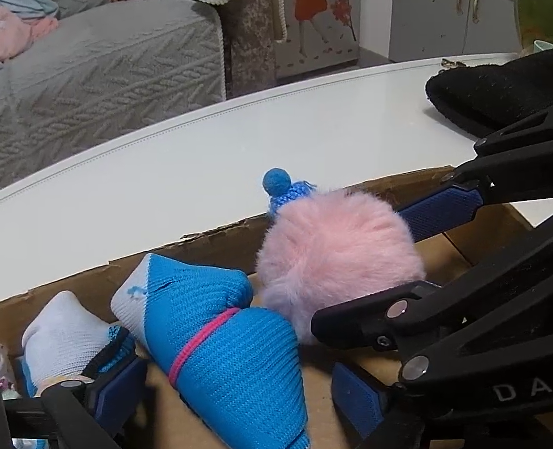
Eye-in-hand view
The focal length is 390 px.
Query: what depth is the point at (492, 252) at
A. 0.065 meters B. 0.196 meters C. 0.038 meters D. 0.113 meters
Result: B.
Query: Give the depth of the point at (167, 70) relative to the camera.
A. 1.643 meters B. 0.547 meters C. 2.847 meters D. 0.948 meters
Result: D.
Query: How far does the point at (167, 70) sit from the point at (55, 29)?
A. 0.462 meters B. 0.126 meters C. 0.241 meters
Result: A.
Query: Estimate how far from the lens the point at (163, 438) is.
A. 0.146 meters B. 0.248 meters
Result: A.
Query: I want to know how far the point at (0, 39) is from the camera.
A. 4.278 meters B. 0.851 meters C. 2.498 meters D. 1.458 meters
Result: B.
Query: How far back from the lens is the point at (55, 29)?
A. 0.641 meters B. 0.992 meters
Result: B.
